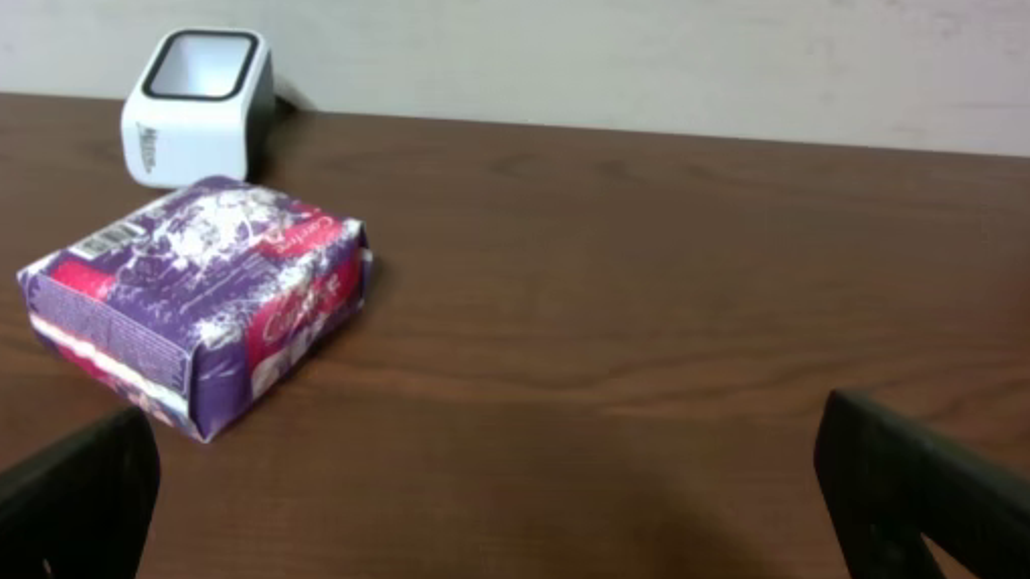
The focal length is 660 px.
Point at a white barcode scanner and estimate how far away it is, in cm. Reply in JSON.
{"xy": [199, 106], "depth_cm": 45.4}
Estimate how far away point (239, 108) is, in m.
0.46
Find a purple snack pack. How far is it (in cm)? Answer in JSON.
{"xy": [193, 296], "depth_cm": 28.7}
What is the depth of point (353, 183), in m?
0.50
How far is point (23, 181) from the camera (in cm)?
47.9
